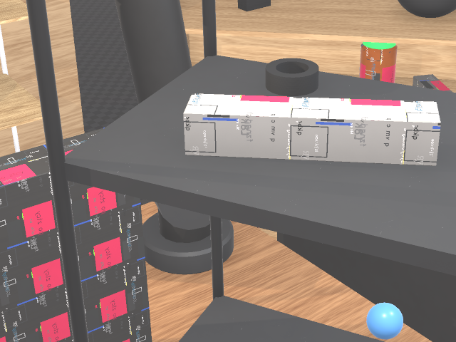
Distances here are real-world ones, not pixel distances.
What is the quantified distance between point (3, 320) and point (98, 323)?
0.108 metres

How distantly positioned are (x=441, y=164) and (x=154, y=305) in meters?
0.503

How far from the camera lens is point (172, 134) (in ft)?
2.379

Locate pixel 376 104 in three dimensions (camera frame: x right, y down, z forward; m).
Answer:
(0.120, -0.054, 0.677)

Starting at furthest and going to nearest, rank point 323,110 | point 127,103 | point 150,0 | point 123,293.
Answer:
point 127,103
point 150,0
point 123,293
point 323,110

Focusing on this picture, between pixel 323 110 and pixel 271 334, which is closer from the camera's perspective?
pixel 323 110

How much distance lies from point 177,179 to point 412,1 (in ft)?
4.043

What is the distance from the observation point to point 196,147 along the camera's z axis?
0.684 m

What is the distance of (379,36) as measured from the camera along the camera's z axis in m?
1.695

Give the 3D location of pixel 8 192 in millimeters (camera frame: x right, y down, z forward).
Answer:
(-199, 20, 761)

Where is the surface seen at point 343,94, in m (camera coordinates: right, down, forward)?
(0.110, -0.073, 0.794)

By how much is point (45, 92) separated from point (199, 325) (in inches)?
17.12

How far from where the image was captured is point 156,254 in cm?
110.9

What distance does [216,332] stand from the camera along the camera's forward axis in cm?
98.2

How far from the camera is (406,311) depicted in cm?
129.4

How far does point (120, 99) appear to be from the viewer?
11.252 feet

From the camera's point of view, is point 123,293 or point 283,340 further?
point 283,340

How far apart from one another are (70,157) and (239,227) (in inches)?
21.70

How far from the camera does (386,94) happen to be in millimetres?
791

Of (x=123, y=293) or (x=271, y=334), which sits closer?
(x=123, y=293)

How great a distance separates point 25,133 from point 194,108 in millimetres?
1550

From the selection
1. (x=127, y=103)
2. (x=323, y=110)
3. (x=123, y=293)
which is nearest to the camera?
(x=323, y=110)

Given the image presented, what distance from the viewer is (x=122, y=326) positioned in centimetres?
90.3
